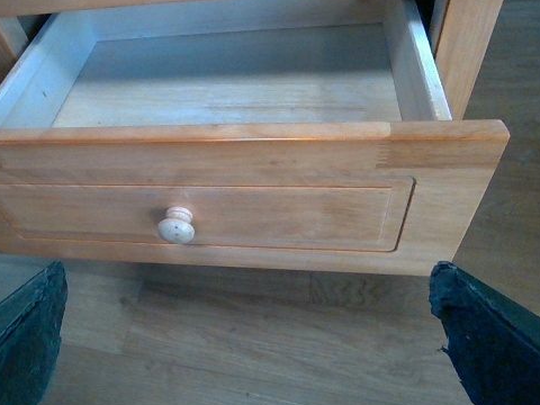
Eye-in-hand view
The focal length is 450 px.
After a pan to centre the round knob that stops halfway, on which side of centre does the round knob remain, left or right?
left
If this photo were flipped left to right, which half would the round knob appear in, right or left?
right
